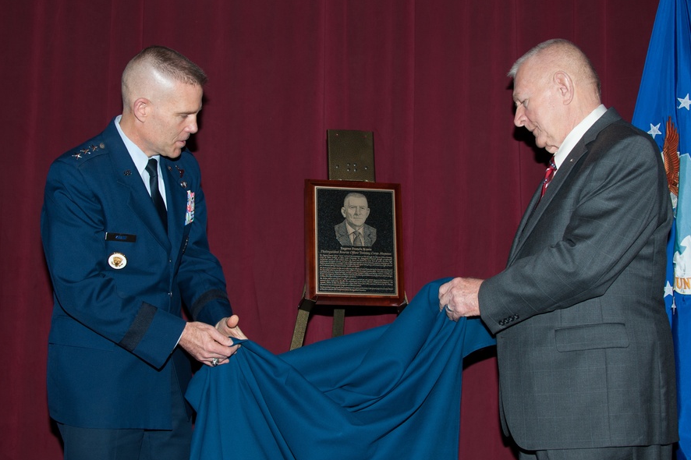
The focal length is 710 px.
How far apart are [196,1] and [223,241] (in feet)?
4.03

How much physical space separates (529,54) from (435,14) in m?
1.27

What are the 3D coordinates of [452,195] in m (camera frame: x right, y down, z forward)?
(0.58, -0.19, 3.79)

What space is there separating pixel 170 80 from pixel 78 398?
44.6 inches

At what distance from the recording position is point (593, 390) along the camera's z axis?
2.14 meters

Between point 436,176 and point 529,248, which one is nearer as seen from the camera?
point 529,248

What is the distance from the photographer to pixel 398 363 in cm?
237

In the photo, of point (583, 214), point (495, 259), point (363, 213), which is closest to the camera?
point (583, 214)

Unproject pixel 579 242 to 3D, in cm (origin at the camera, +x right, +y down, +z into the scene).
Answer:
(72, 4, 218)

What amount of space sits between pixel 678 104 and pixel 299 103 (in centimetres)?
186

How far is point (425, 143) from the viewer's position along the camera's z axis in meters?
3.78

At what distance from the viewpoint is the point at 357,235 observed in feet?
10.4

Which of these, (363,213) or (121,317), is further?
(363,213)

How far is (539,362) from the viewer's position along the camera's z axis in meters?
2.24

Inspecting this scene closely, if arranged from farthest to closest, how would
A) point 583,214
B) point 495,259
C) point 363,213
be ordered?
point 495,259, point 363,213, point 583,214

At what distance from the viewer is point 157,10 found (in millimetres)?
3578

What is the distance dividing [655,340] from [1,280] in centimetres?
289

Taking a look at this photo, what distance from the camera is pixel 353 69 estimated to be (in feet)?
12.2

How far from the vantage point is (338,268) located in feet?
10.2

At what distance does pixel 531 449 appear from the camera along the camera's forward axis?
88.2 inches

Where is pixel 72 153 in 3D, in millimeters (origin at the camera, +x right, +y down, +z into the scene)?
(-929, -262, 2406)

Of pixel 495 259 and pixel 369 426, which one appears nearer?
pixel 369 426

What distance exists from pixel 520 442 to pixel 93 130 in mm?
2486
